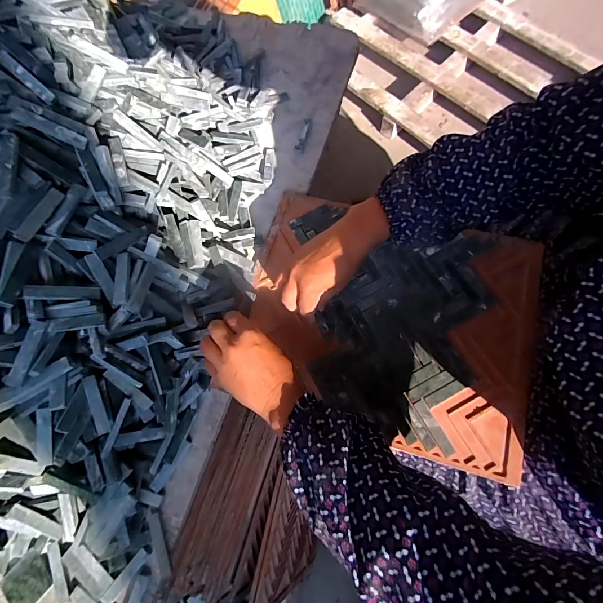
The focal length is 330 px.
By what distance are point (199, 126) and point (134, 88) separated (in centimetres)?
8.2

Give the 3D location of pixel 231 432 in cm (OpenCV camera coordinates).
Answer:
(-11.8, 21.9, 54.5)

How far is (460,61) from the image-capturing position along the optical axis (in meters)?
0.99

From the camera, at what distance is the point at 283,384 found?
31.9 cm

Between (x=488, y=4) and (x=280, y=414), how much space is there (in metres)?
1.39

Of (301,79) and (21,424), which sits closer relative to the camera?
(21,424)

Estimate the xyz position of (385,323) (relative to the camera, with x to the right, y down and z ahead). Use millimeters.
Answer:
(105, 27, 407)

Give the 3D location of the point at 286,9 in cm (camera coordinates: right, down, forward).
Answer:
(-4.5, -87.5, 97.7)

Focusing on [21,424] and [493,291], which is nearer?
[21,424]

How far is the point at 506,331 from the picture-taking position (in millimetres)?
387

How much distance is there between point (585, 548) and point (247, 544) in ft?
1.40

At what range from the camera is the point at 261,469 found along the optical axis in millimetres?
537

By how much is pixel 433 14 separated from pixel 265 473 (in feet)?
4.14

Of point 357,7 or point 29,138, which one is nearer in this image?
point 29,138

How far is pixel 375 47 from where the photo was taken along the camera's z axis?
3.364ft

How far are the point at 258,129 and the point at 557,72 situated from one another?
1.00 m

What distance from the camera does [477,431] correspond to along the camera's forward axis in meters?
0.36

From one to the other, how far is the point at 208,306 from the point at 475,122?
97.1 cm

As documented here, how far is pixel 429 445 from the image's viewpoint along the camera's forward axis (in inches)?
14.13

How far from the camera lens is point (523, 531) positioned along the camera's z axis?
34.1 centimetres

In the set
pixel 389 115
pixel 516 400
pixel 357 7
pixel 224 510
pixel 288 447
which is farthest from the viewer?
pixel 357 7

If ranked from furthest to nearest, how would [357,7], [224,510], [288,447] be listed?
[357,7]
[224,510]
[288,447]

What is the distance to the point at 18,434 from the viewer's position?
0.33m
